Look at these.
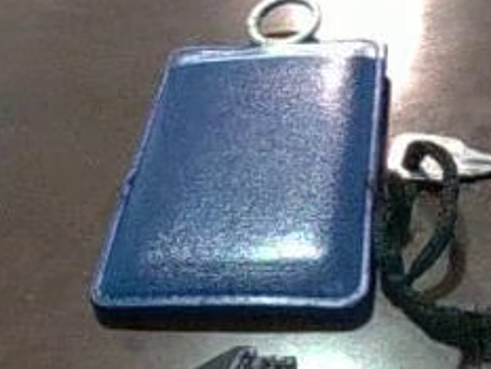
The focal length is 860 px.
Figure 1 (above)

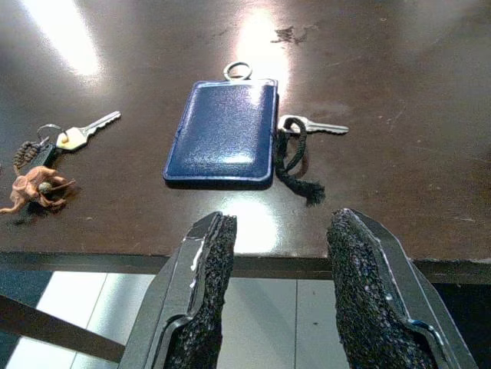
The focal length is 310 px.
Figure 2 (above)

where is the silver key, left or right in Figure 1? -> Right
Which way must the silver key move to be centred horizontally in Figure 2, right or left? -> Right
